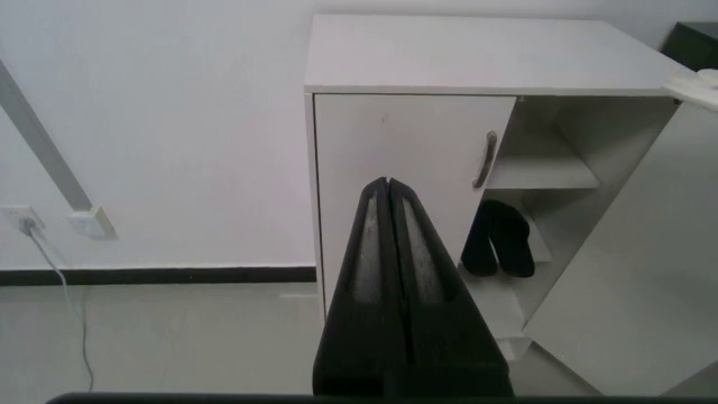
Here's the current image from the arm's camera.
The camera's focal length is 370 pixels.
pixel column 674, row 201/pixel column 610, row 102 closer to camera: pixel column 674, row 201
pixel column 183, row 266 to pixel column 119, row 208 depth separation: 152 mm
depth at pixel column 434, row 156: 458 mm
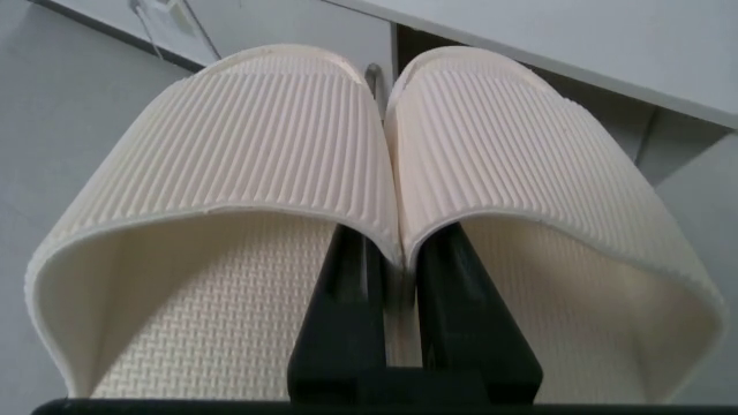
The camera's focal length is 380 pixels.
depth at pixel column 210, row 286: 192 mm
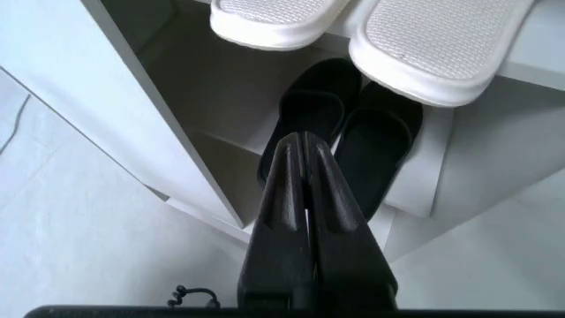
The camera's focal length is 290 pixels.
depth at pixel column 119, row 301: 662 mm
